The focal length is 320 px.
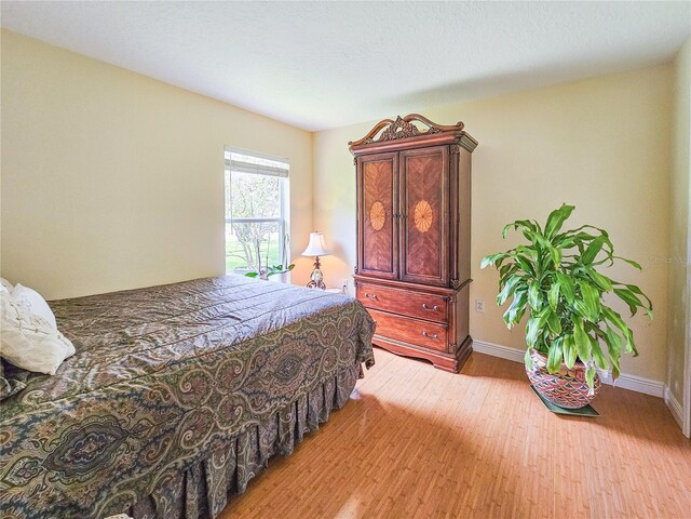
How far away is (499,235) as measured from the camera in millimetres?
2906

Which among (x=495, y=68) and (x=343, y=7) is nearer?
(x=343, y=7)

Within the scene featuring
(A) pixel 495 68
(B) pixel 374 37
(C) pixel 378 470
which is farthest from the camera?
(A) pixel 495 68

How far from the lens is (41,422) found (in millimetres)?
914

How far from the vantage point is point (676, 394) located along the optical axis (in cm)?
208

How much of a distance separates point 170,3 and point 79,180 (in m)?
1.30

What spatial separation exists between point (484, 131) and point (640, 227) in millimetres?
1416

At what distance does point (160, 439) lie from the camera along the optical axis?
1138 millimetres

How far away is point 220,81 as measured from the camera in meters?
2.56

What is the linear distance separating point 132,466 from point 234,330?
0.64 meters

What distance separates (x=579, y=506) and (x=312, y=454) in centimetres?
126

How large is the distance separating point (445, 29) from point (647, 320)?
8.07 ft

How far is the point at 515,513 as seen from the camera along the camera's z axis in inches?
55.0

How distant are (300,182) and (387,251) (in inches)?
62.5

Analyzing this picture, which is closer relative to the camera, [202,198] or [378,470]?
[378,470]

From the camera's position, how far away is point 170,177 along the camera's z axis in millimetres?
2682

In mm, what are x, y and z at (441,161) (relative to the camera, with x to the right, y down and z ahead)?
(787, -804, 2652)

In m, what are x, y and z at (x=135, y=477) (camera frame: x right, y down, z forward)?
(-0.70, 0.73, 1.08)

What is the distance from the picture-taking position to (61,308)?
1900 mm

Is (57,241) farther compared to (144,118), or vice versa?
(144,118)

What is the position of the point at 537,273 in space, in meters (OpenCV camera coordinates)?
(1.30, 0.09, 2.19)

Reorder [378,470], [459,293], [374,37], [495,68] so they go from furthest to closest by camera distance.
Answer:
1. [459,293]
2. [495,68]
3. [374,37]
4. [378,470]

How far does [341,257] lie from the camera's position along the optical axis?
13.1ft
